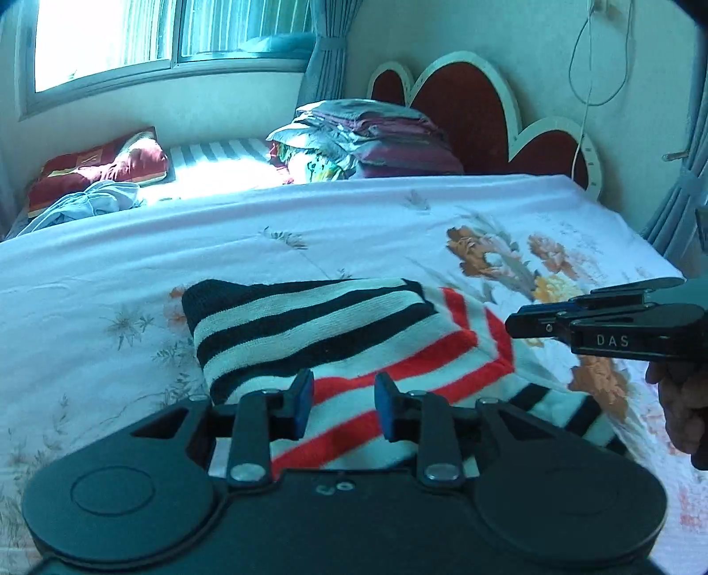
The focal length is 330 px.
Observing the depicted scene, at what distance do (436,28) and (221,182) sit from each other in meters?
1.367

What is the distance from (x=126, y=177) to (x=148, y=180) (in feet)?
0.295

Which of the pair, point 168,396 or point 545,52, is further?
point 545,52

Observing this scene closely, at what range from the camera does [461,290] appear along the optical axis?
0.356 metres

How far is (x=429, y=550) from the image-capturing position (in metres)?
0.041

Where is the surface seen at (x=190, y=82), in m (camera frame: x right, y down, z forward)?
(-0.791, -1.109, 1.264)

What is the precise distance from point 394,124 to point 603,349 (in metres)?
1.070

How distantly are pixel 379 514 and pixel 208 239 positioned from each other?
1.167 ft

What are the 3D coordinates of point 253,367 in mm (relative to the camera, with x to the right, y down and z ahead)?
(-58, 41, 195)

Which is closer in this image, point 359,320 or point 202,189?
point 359,320

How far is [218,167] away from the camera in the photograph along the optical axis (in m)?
1.228

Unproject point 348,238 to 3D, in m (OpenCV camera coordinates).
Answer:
(0.002, -0.073, 0.388)

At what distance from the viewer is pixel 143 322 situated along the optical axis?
0.816 feet

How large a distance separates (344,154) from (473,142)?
2.161 ft

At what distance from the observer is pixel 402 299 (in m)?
0.257

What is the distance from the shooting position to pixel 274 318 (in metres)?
0.232

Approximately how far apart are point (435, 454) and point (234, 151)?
161.3 centimetres

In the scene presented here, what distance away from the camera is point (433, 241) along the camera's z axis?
1.382ft

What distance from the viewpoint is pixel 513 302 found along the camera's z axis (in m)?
0.356

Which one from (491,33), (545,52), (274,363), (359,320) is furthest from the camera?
(491,33)

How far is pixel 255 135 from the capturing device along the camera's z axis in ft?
5.314

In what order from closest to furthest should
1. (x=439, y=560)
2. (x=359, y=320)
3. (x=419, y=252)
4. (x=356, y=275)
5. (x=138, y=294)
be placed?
(x=439, y=560)
(x=359, y=320)
(x=138, y=294)
(x=356, y=275)
(x=419, y=252)

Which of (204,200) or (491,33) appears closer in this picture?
(204,200)
